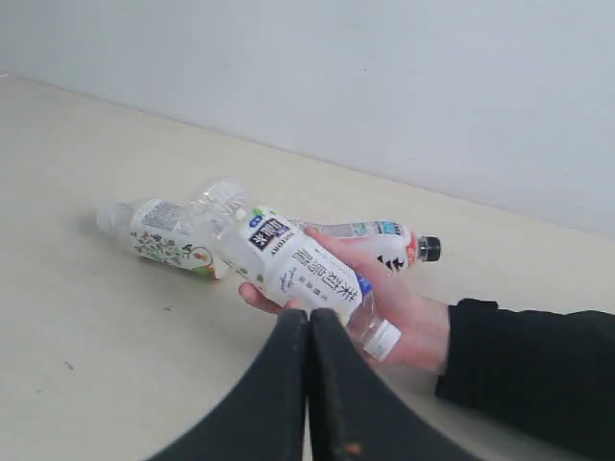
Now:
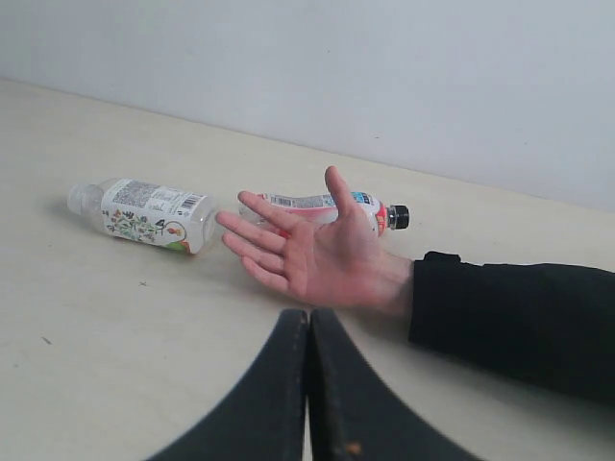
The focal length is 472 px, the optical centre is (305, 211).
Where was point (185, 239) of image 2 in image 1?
[211, 265]
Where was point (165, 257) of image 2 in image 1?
[190, 282]
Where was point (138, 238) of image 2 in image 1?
[165, 260]
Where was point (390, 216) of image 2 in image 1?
[421, 248]
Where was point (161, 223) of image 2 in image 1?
[188, 247]
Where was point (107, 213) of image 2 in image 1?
[135, 234]
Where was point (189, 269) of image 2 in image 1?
[213, 296]
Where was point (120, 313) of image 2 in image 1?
[143, 340]
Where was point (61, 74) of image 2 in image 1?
[96, 83]
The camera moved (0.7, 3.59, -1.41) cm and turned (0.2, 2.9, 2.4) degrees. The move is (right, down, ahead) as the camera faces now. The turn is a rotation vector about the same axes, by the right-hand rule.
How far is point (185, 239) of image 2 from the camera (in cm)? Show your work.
Same point in image 1: (211, 265)
Lens distortion: small
Without the rotation = (211, 265) rotated by (-0.2, -2.9, -2.4) degrees = (188, 272)
Shift in y = 272 − 239 = 33 px
Pixels from centre = 272 − 211 = 61 px
Depth = (focal length × move down − pixels from centre × move ahead) ÷ shift = (472 × 3.59 − 61 × (-1.41)) ÷ 33 = (1694.48 − (-86.01)) ÷ 33 = 1780.49 ÷ 33 = 54.0 cm
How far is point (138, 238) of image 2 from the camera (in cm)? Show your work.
Same point in image 1: (165, 260)
Lens distortion: small
Without the rotation = (165, 260) rotated by (-0.2, -2.9, -2.4) degrees = (141, 269)
Shift in y = 269 − 238 = 31 px
Pixels from centre = 269 − 211 = 58 px
Depth = (focal length × move down − pixels from centre × move ahead) ÷ shift = (472 × 3.59 − 58 × (-1.41)) ÷ 31 = (1694.48 − (-81.78)) ÷ 31 = 1776.26 ÷ 31 = 57.3 cm
